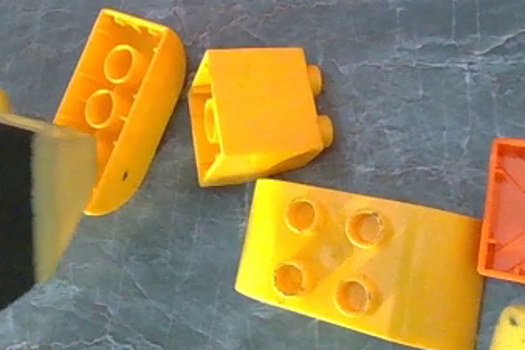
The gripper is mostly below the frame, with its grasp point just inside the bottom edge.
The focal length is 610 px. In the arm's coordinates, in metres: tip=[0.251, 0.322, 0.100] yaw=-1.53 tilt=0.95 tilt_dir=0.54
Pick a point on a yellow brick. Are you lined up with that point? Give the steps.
Yellow brick: at (374, 267)
Going straight down, the gripper lands at: (336, 329)
Gap right in the image ≈ 0.011 m
Gap up in the image ≈ 0.015 m
Image right, in the arm's axes = (cos(yaw), sin(yaw)) = (cos(-1.53), sin(-1.53)) = (0.041, -0.999)
Image up, in the arm's axes = (-sin(yaw), cos(yaw)) = (0.999, 0.041)
Move = gap right × image right + gap up × image up = 0.011 × (0.041, -0.999) + 0.015 × (0.999, 0.041) = (0.015, -0.010) m
New position = tip + move = (0.251, 0.322) + (0.015, -0.010) = (0.266, 0.312) m
Distance to move = √(0.015² + (-0.010)²) = 0.018 m
Lined up (within 0.02 m)? 0.018 < 0.02, so yes
